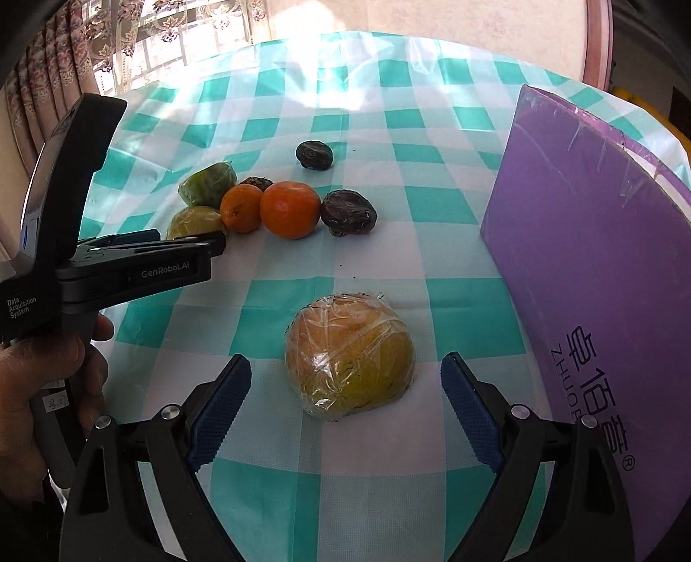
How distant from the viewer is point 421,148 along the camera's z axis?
0.967 feet

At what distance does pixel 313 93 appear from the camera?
378 millimetres

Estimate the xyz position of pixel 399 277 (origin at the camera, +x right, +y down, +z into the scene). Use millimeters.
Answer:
(34, -3, 165)

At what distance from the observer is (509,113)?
31.0 cm

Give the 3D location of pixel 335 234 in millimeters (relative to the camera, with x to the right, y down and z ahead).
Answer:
(-7, -33, 189)

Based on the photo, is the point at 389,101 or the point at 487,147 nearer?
the point at 487,147

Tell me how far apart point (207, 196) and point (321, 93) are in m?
0.315

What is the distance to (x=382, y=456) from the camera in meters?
0.101

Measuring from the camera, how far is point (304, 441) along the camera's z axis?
10.7 cm

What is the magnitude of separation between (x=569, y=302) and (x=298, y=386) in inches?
4.99

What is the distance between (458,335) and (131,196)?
0.434 m

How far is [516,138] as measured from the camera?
11.7cm

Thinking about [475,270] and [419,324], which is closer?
[419,324]

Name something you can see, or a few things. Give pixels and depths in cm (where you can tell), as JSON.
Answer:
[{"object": "curtained window", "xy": [151, 47]}, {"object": "teal-checked tablecloth", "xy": [281, 307], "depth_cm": 15.6}, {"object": "wrapped orange-yellow fruit", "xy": [350, 368], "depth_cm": 10.0}, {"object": "purple box", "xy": [605, 268]}]

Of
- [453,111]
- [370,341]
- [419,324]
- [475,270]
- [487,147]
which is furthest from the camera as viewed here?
[453,111]

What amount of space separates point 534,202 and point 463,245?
73mm

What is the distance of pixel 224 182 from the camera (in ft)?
0.686

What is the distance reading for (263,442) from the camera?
0.106m
